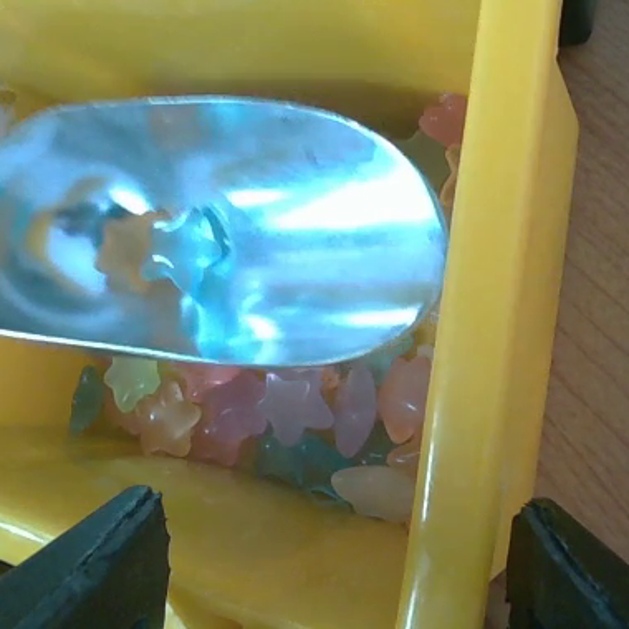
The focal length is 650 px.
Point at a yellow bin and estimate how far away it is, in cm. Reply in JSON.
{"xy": [364, 10], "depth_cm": 12.0}
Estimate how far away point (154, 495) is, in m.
0.088
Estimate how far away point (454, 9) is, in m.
0.115
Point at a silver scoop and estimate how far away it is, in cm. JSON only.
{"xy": [232, 230], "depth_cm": 14.5}
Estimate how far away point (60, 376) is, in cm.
20.3
